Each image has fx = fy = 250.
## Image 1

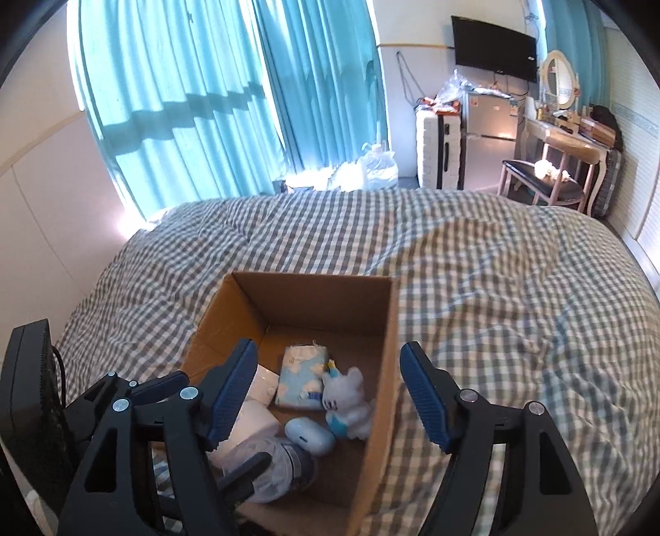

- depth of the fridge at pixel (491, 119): 1193 mm
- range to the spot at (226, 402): 75 mm
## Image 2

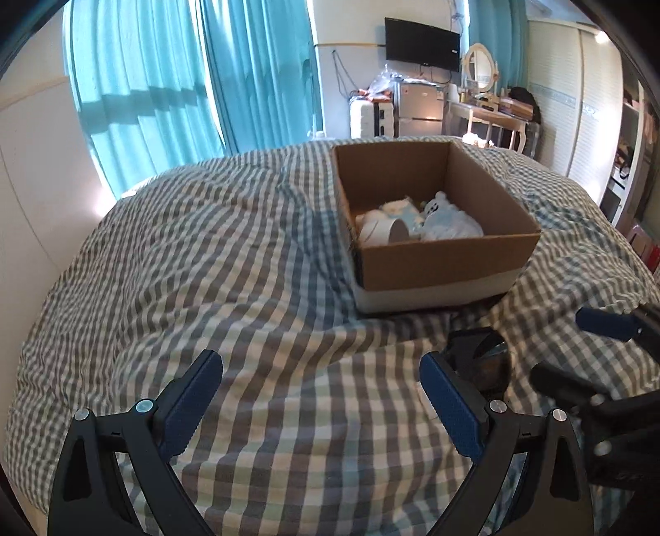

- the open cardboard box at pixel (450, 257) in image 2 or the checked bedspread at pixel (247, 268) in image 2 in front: the open cardboard box
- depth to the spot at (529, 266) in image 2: 239 mm
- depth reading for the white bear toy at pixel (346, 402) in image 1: 213 mm
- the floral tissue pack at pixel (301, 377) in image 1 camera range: 261 mm
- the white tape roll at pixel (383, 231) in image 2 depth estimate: 224 mm
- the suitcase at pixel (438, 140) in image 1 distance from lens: 1384 mm
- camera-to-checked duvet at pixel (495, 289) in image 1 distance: 296 mm
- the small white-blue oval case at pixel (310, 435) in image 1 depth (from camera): 196 mm
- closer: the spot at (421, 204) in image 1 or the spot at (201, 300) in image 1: the spot at (201, 300) in image 1
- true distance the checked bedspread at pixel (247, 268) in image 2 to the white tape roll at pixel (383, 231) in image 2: 138 mm
